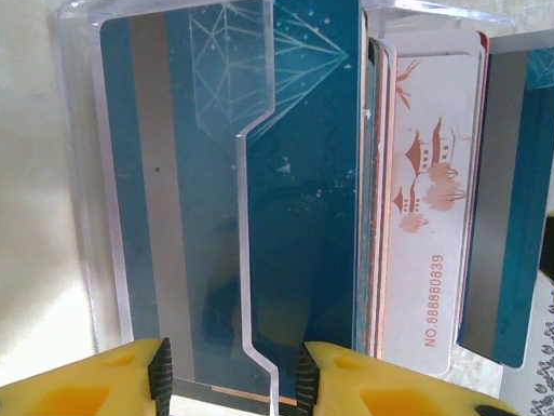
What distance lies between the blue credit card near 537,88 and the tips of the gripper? approx. 0.105 m
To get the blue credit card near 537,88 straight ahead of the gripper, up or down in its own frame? up
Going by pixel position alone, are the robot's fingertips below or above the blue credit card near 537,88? below
